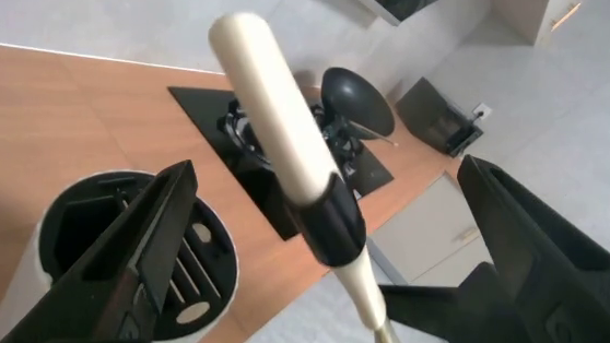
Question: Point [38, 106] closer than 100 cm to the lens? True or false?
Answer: true

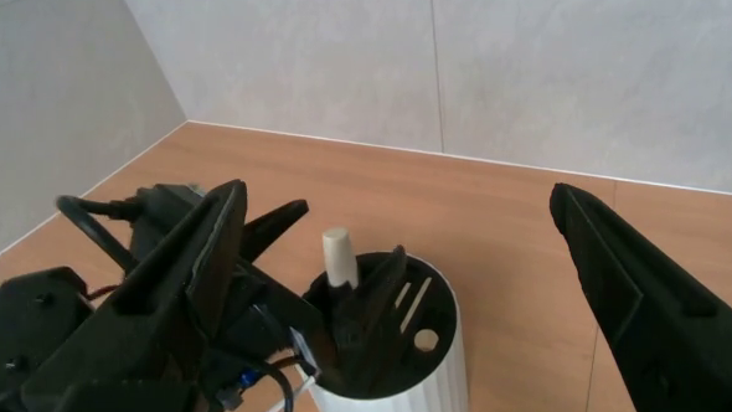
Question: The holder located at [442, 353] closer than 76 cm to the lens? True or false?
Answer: true

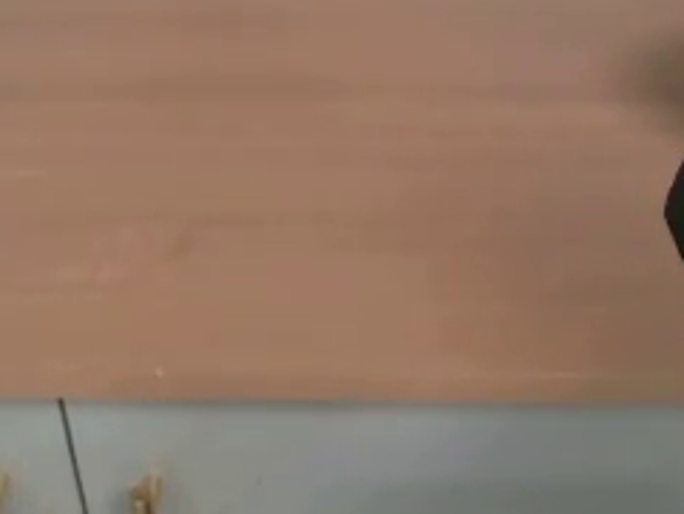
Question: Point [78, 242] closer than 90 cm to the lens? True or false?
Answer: true

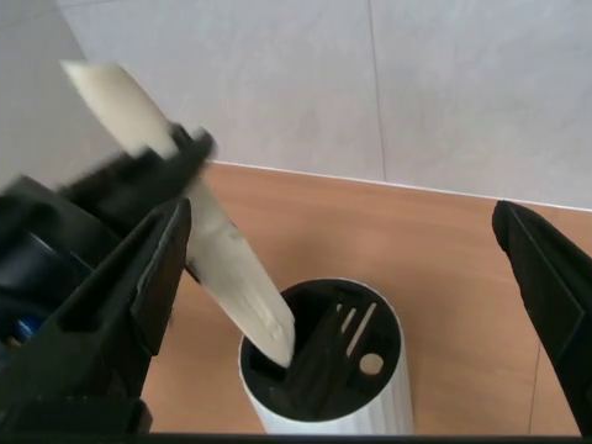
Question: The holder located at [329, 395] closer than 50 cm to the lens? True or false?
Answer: true

